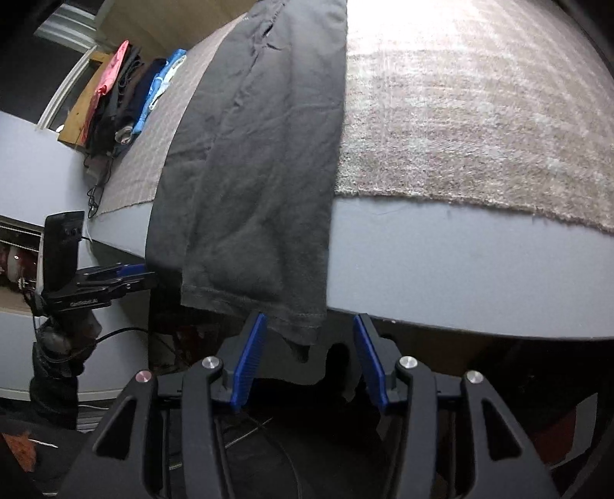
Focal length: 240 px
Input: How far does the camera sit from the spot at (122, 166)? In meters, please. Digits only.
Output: 0.420
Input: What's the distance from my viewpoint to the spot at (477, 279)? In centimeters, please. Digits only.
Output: 9.7
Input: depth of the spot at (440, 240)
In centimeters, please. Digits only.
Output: 11.0
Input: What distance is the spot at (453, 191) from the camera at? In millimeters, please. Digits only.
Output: 109
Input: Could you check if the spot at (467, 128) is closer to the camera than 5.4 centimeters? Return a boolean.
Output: false
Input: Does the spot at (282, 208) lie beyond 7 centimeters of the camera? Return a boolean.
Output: true
